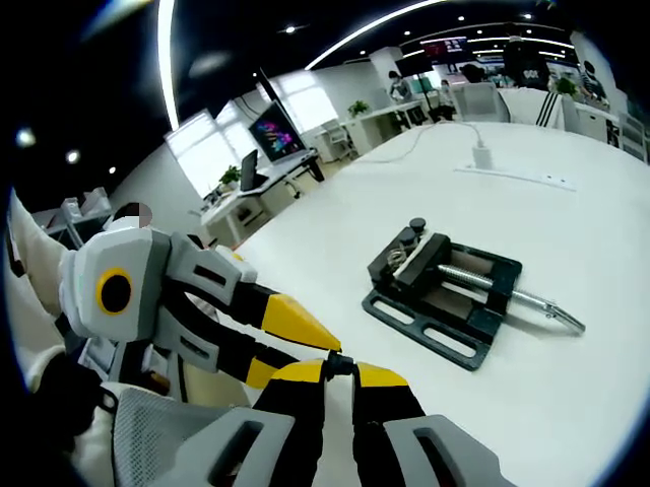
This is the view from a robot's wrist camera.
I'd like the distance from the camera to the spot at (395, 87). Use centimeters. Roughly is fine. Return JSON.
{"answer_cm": 308}
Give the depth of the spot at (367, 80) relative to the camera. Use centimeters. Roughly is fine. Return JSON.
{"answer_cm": 378}
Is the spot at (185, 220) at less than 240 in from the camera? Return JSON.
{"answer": true}
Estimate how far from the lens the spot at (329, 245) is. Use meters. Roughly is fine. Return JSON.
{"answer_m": 0.40}
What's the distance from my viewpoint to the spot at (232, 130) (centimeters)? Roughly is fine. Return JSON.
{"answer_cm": 329}
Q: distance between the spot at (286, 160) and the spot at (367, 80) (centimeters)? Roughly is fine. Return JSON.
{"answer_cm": 485}
